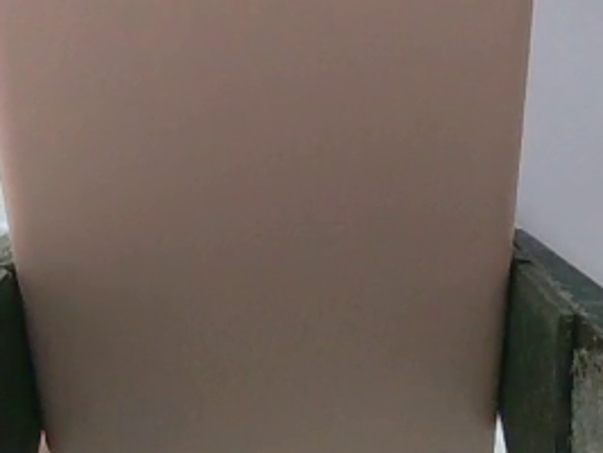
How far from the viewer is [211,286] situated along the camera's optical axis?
11.0cm

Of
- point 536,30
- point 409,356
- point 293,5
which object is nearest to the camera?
point 293,5

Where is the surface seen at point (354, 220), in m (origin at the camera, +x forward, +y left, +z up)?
(0.108, -0.006, 0.001)

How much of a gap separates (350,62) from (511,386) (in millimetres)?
56

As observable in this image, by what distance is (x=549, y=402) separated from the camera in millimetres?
109

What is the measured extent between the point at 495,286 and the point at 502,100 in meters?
0.03

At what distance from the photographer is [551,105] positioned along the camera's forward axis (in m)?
0.65

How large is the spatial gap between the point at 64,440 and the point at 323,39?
0.06m

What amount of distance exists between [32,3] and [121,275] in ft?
0.11

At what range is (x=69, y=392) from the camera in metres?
0.12

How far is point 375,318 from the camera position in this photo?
0.11 m

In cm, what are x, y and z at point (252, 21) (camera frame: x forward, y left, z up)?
(9.6, 0.5, 2.3)

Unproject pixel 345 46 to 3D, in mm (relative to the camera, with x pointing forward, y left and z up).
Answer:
(98, -5, 20)

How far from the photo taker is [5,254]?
0.412 ft

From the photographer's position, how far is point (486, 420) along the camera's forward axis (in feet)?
0.40

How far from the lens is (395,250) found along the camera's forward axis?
0.360 feet

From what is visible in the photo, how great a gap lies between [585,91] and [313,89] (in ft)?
1.85

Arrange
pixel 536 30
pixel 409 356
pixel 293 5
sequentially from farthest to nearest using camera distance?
pixel 536 30, pixel 409 356, pixel 293 5

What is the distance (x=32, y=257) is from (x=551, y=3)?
1.751 ft

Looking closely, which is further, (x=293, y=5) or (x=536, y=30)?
(x=536, y=30)

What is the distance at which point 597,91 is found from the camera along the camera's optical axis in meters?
0.62

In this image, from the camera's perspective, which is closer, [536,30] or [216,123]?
[216,123]
